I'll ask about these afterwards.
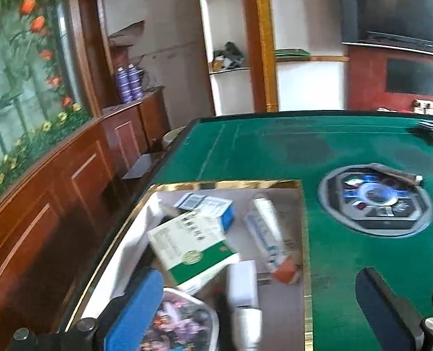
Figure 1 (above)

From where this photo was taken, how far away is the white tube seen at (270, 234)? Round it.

Approx. 29 centimeters.

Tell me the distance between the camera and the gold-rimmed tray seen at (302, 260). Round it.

Approx. 23 centimeters.

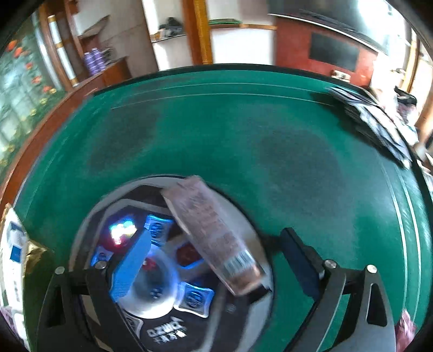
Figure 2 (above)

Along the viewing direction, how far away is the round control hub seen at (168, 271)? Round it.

Approx. 11 centimeters.

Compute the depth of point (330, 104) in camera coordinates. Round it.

Approx. 21 centimeters.

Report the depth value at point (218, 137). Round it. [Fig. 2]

Approx. 18 centimeters.

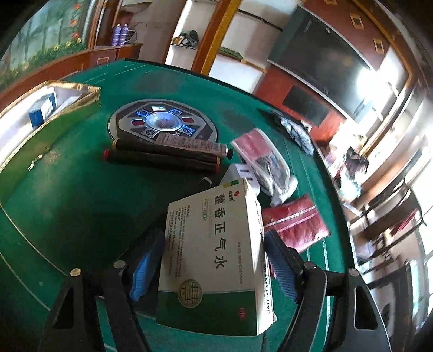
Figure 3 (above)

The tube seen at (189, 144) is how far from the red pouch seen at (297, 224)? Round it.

Approx. 18 centimeters.

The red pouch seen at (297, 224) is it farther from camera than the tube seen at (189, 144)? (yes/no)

No.

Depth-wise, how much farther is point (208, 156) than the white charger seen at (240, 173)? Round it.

Approx. 5 centimeters.

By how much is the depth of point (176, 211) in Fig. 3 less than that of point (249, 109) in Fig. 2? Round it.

8 centimeters.

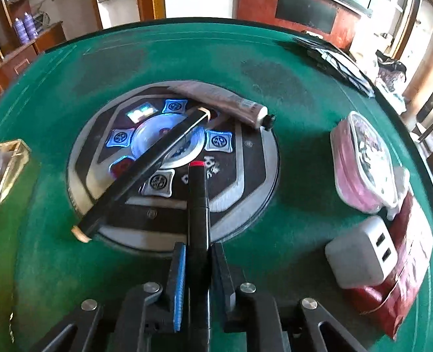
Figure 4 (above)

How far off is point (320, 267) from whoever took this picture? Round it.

Approx. 14 centimeters.

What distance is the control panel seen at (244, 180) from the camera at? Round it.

Approx. 18 centimeters.

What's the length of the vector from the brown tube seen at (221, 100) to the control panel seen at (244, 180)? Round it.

Approx. 9 centimeters.

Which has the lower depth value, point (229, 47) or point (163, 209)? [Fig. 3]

Point (163, 209).

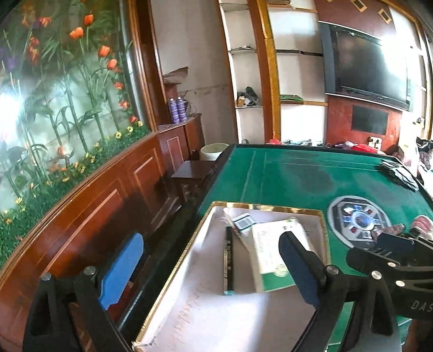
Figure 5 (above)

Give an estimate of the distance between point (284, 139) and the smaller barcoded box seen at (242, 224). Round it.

Approx. 150 centimeters.

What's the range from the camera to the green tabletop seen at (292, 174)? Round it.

Approx. 50 centimeters.

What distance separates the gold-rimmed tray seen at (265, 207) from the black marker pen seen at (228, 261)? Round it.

Approx. 13 centimeters.

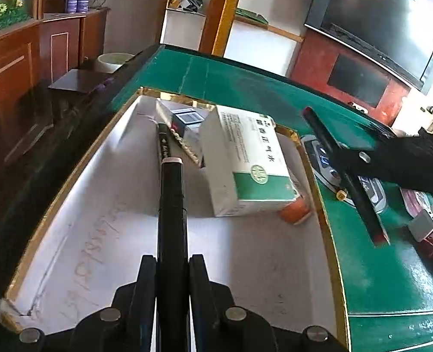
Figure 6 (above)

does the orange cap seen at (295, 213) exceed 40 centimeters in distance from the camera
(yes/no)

No.

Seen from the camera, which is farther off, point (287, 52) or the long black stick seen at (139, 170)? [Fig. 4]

Point (287, 52).

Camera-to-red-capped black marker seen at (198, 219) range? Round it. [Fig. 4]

Approx. 13 centimeters.

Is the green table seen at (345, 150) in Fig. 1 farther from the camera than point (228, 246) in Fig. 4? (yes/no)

Yes.

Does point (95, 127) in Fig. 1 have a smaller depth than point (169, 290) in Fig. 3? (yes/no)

No.

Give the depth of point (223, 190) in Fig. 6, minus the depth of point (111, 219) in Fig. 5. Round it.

-62 centimeters.

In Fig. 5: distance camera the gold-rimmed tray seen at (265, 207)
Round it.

Approx. 34 centimeters.

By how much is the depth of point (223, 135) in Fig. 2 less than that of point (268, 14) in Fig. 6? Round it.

127 centimeters.

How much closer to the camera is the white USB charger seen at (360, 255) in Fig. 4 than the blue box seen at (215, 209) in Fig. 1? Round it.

23 centimeters.

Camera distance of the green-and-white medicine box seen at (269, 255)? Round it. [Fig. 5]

Approx. 21 centimeters.

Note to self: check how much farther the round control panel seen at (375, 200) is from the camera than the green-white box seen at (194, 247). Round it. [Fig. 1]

Approx. 7 centimeters.

